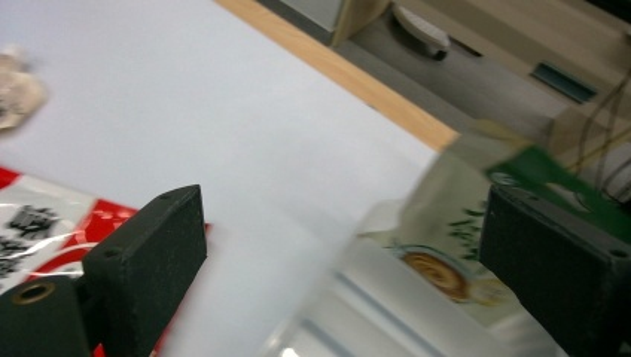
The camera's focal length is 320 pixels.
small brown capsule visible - no
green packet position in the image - x=453, y=246
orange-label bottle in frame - no
